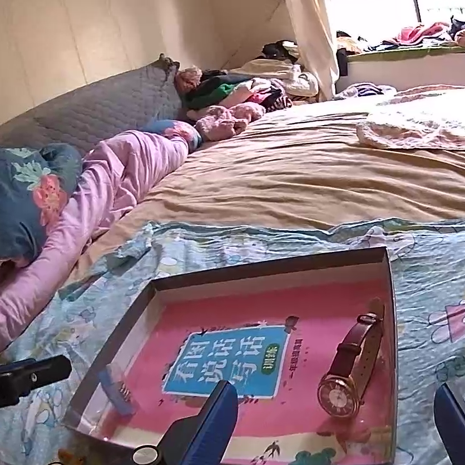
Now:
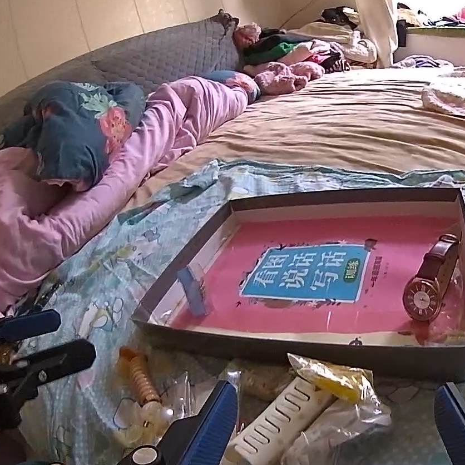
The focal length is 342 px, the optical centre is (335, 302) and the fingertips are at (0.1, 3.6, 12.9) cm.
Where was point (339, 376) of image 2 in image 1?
out of view
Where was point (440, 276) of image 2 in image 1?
[356, 369]
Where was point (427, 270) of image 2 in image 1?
[340, 364]
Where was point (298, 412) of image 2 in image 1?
out of view
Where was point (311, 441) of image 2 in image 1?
out of view
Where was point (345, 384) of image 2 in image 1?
out of view
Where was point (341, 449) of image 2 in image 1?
out of view
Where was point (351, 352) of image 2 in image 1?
out of view
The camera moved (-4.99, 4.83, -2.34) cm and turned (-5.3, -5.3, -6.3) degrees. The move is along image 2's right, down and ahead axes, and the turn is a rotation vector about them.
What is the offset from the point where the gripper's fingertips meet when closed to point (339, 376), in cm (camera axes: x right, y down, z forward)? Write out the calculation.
Match in image 1: out of view, so can't triangulate
Depth ≈ 17.6 cm
Right of the camera = (x - centre x) · depth / focal length = (339 - 335) · 17.6 / 342 = 0.2 cm
Down from the camera = (y - centre y) · depth / focal length = (376 - 302) · 17.6 / 342 = 3.8 cm
From the fingertips = (right, down, depth) - fingertips = (0.2, 3.8, 17.6) - (0.1, 3.6, 12.9) = (0.1, 0.2, 4.7) cm
Between the fingers? no
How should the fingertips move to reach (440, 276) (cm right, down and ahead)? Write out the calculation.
Match in image 1: (356, 369)
Lens distortion: small
Without the rotation = (356, 369) rotated by (5.3, 5.3, 6.3) degrees = (382, 341)
Parallax in y = 341 - 276 = 65 px
Pixels from centre = 341 - 302 = 39 px
Depth = (focal length · move down - pixels from centre · move ahead) / parallax = (342 · 4.83 - 39 · (-2.34)) / 65 = (1651.86 - (-91.26)) / 65 = 1743.12 / 65 = 26.8 cm
Right of the camera ≈ 8.5 cm
Down from the camera ≈ -2.1 cm
From the fingertips = (right, down, depth) - fingertips = (8.5, -2.1, 26.8) - (0.1, 3.6, 12.9) = (8.4, -5.7, 13.9) cm
Between the fingers? no
